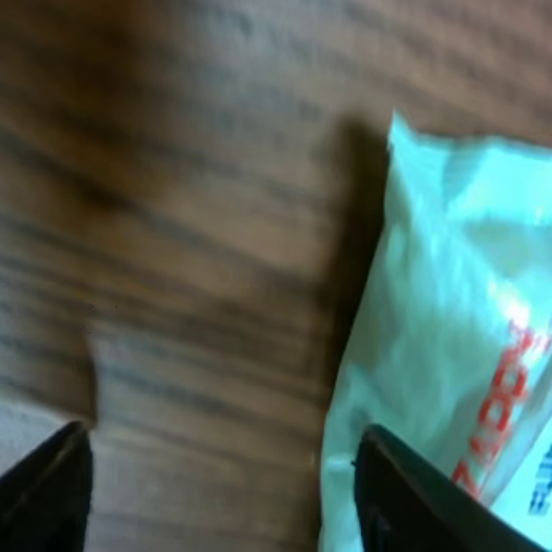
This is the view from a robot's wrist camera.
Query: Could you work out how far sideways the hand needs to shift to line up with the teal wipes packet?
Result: Right 0.054 metres
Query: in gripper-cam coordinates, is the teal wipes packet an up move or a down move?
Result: Up
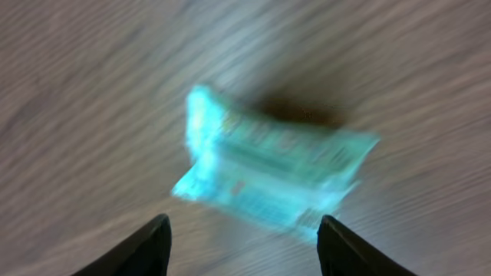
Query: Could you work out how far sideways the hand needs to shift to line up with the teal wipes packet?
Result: Right 0.019 metres
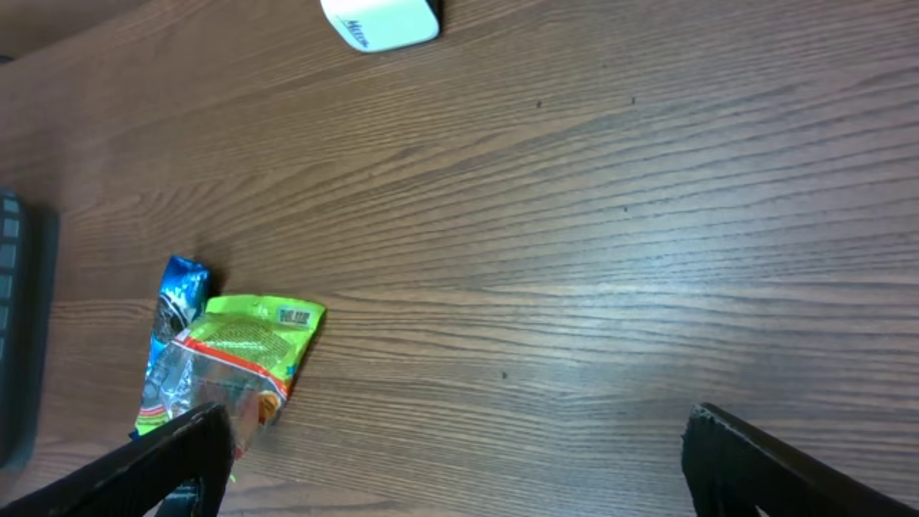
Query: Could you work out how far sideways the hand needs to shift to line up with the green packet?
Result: Left 0.183 metres
